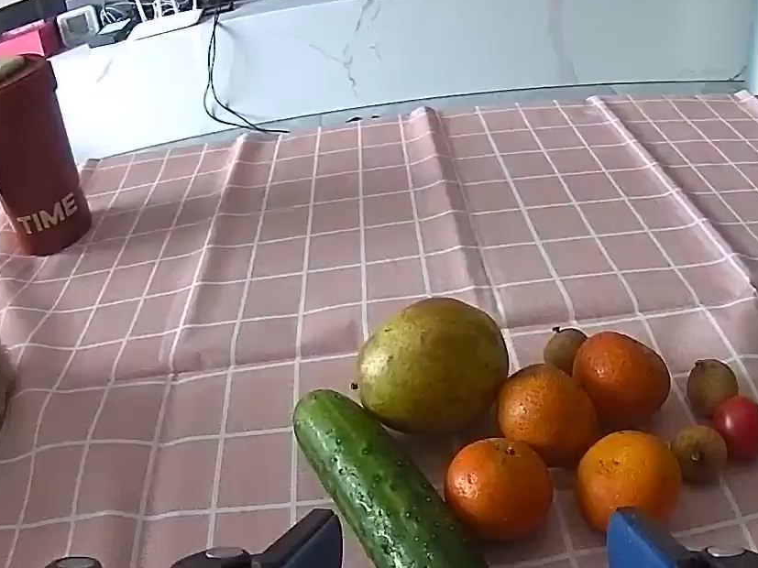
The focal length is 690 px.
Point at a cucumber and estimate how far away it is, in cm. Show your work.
Location: (401, 525)
Edges: (366, 554), (442, 499)
Size in pixels = sqrt((442 - 366)^2 + (554 - 499)^2) = 94 px
Actual size: about 3.6 cm
Distance = focal length * actual size / size in pixels = 690 * 3.6 / 94 = 26.4 cm
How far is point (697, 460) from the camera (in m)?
0.284
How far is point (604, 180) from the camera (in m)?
0.507
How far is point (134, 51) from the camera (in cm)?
145.7
